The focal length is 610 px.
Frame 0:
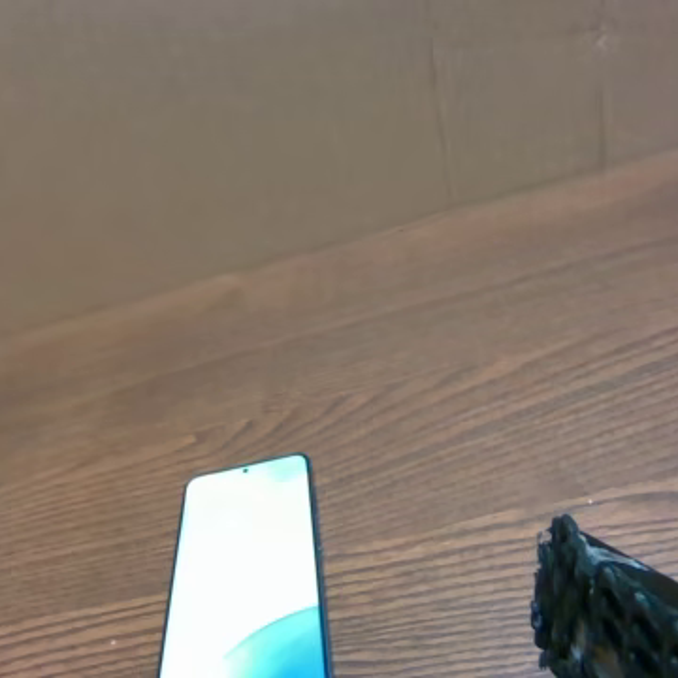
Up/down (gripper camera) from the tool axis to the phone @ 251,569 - down
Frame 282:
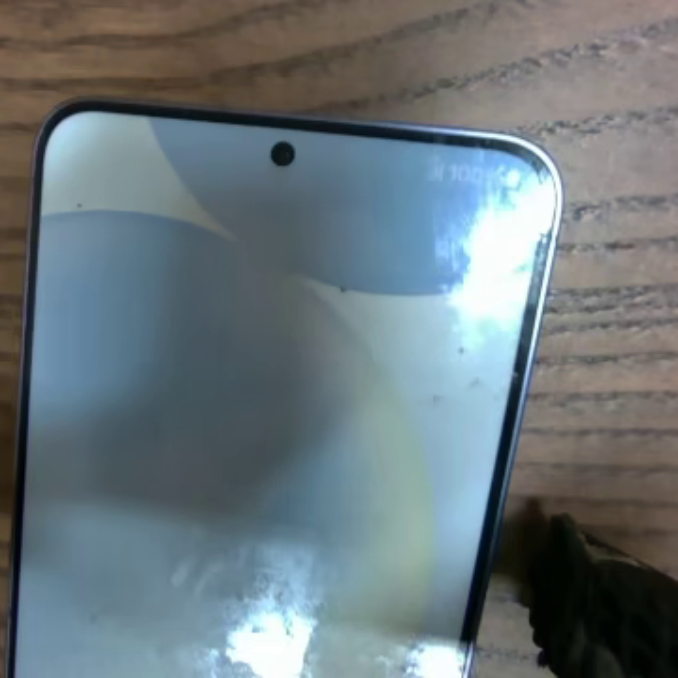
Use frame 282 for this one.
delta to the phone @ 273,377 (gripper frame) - 0.4 cm to the right, 2.7 cm up, 0.9 cm forward
